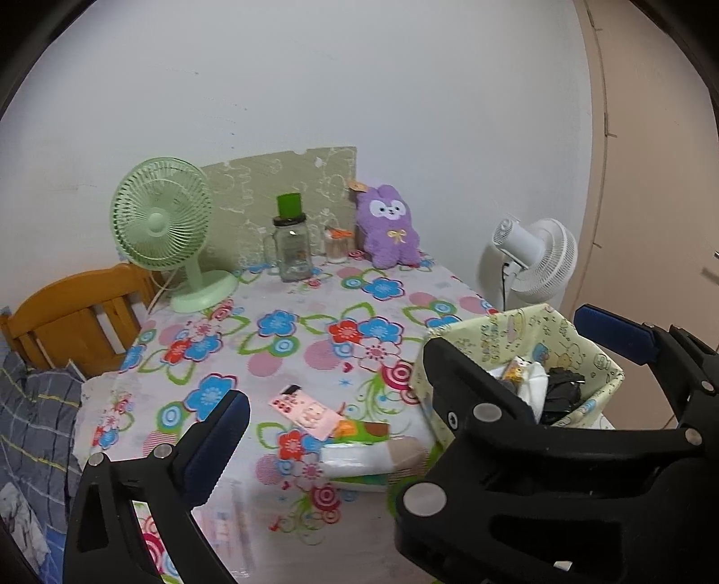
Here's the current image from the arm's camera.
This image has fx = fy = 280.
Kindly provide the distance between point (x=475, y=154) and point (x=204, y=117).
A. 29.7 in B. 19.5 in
A. 29.7 in
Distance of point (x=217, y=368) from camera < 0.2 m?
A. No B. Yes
A. No
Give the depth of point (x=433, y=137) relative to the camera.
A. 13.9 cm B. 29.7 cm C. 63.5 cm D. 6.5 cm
C. 63.5 cm
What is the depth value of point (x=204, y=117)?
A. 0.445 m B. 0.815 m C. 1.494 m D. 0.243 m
A. 0.445 m
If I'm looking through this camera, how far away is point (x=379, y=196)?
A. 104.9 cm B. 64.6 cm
B. 64.6 cm
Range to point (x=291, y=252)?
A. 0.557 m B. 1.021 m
A. 0.557 m
